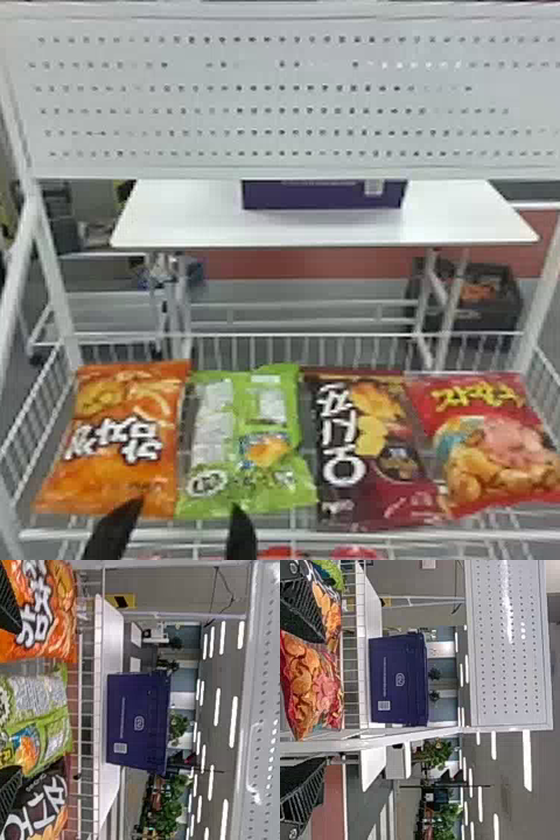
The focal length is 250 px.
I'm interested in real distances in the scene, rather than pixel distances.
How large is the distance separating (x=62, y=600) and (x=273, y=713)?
1.244 ft

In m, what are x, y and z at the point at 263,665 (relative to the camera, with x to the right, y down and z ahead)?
(0.200, -0.056, 0.423)

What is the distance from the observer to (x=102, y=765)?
4.333 ft

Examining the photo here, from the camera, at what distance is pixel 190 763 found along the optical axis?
8999mm

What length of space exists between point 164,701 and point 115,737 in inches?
12.90

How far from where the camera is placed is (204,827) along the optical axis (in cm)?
790.4

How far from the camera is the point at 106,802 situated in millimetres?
1452

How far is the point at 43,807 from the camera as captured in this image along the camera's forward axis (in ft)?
1.169

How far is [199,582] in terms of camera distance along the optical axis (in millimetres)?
1969

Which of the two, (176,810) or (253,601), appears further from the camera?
(176,810)

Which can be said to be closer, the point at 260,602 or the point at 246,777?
the point at 260,602

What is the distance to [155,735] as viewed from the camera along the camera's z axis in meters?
1.307

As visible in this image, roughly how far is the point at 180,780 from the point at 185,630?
7.003 m

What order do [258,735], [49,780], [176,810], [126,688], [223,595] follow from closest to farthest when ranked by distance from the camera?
[49,780] → [258,735] → [126,688] → [223,595] → [176,810]

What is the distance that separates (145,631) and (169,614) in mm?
7517

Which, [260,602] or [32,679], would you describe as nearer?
[32,679]

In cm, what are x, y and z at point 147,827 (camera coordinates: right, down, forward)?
(23.5, 411.6, 814.7)

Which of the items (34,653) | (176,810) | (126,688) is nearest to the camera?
(34,653)

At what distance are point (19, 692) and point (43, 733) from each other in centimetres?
6.5

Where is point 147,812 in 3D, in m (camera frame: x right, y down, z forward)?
(0.252, 3.894, 8.758)

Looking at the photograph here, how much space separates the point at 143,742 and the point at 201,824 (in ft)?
27.001

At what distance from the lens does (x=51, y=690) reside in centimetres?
36.1

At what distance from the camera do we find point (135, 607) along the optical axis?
2.110 meters
